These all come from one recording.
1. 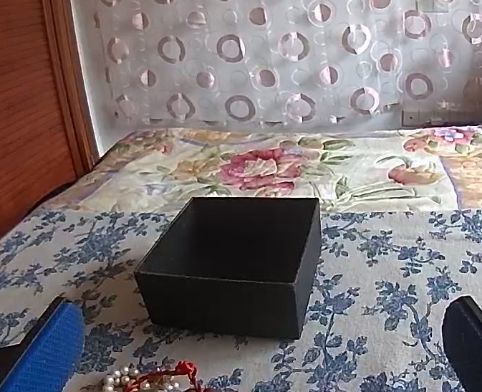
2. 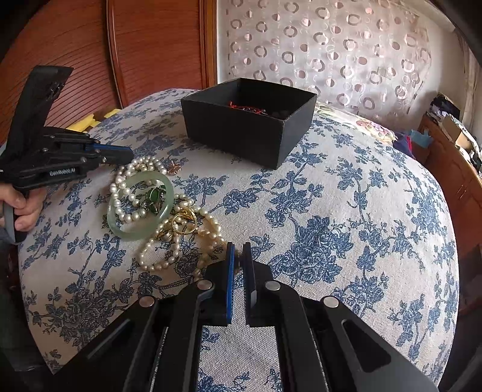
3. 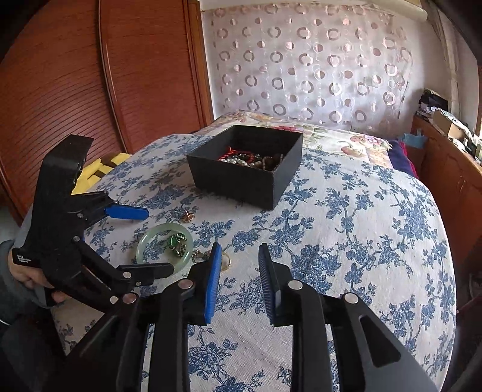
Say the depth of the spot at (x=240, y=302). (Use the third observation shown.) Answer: 0.5 ft or so.
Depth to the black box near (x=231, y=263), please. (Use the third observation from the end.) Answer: Roughly 1.3 ft from the viewpoint.
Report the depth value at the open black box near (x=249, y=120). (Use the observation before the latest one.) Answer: I'd estimate 0.5 ft.
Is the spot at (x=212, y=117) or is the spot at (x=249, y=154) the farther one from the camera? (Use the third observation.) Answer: The spot at (x=212, y=117) is more distant.
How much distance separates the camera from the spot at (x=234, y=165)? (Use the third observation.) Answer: It's roughly 0.7 ft from the lens.
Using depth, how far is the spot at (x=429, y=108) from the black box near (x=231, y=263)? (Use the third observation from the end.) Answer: Close to 6.5 ft.
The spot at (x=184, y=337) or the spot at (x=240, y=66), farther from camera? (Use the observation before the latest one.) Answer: The spot at (x=240, y=66) is farther.
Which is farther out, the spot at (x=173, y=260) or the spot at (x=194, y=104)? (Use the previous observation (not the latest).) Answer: It would be the spot at (x=194, y=104).
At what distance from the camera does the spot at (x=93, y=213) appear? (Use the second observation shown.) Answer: Looks like 0.5 ft.
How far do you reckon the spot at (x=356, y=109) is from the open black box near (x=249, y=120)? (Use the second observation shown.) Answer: approx 6.8 ft
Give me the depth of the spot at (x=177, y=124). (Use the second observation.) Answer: Roughly 0.8 ft from the viewpoint.
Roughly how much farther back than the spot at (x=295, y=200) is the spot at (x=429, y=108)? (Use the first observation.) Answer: 5.5 ft, approximately.
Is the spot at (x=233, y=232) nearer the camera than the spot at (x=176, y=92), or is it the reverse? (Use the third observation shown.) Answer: The nearer one is the spot at (x=233, y=232).
